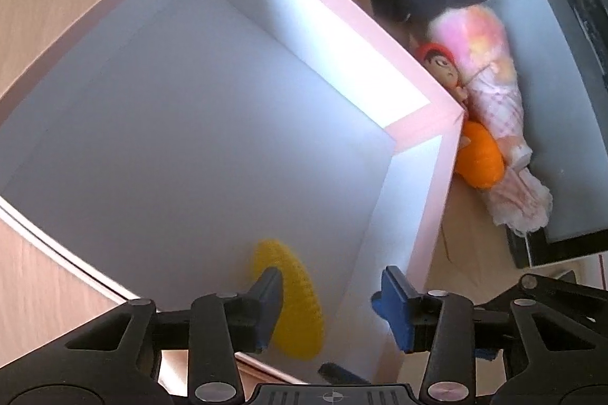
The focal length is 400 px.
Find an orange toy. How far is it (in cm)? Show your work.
Location: (481, 165)
Opposite edges: (476, 188), (487, 129)
Apparent size = sqrt((487 - 476)^2 + (188 - 129)^2) = 60 px
Physical size: about 4.9 cm
Distance = focal length * physical size / apparent size = 400 * 4.9 / 60 = 32.7 cm
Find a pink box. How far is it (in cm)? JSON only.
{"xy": [225, 104], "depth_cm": 22.1}
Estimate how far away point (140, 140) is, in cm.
18.6
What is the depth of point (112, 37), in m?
0.167
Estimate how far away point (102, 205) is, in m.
0.167
